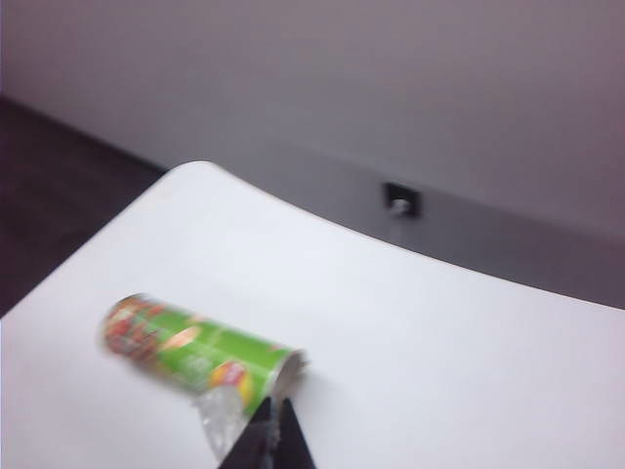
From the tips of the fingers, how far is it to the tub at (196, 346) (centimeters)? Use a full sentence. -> The straight-line distance between the gripper tips and the tub at (196, 346) is 35 centimeters.
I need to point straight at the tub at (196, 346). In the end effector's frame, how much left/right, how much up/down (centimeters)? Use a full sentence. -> To center the tub at (196, 346) on the tool axis, the gripper moves 11 centimeters to the left and 23 centimeters down.
